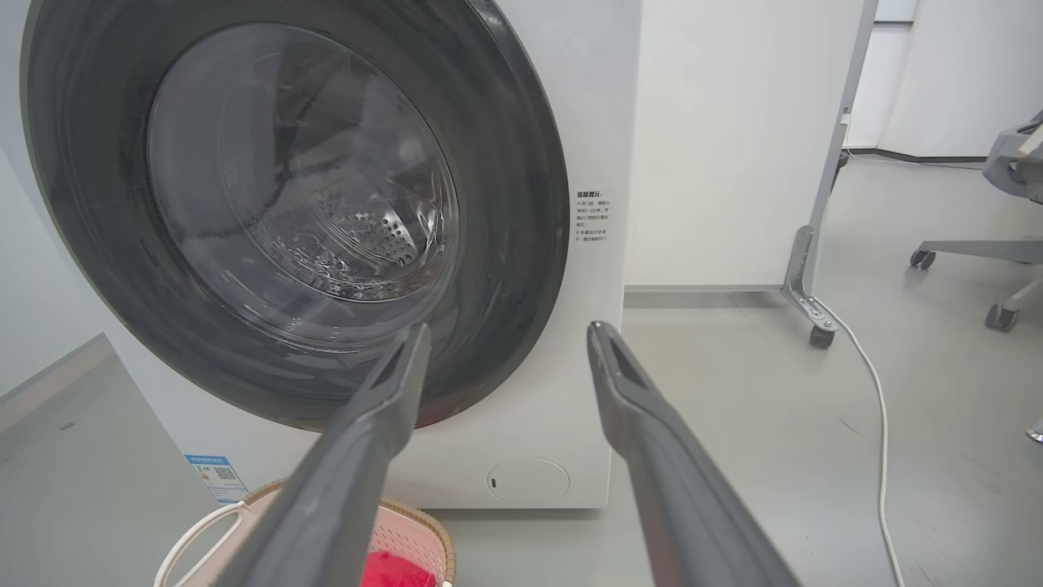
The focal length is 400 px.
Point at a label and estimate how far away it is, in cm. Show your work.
Location: (591, 200)
Edge pixels: (590, 243), (594, 191)
Size in the image = √((594 - 590)² + (243 - 191)²) = 52 px
True size ≈ 4.7 cm
Depth = focal length × true size / size in the image = 400 × 4.7 / 52 = 36.2 cm
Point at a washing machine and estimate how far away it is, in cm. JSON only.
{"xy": [320, 172], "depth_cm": 40.3}
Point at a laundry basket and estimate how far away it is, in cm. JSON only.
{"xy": [411, 535], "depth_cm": 48.7}
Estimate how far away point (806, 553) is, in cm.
51.2
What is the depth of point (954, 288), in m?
1.08
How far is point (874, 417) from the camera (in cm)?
70.3
